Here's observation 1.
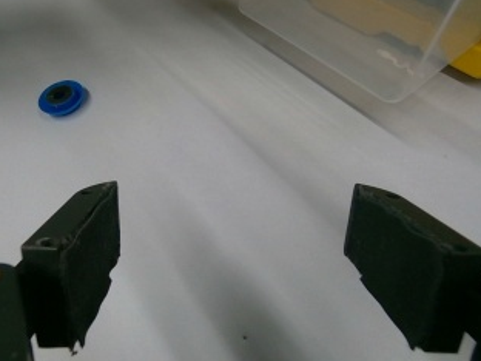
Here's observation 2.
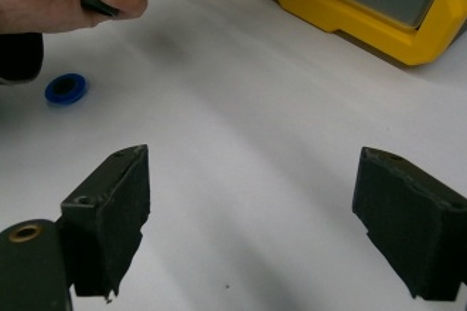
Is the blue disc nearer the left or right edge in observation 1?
Left.
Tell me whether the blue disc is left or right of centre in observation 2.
Left.
